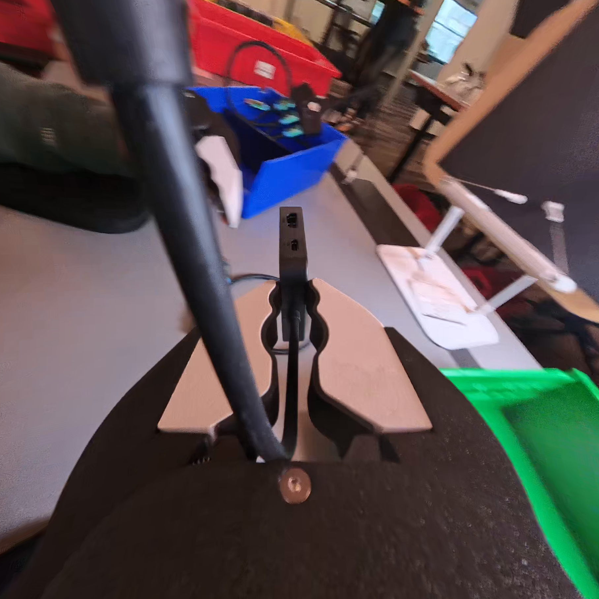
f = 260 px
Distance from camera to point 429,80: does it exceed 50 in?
yes

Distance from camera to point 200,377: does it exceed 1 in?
yes

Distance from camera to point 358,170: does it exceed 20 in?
yes

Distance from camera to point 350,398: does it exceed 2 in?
yes

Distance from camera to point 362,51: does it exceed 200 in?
no

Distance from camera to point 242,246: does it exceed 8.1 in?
yes

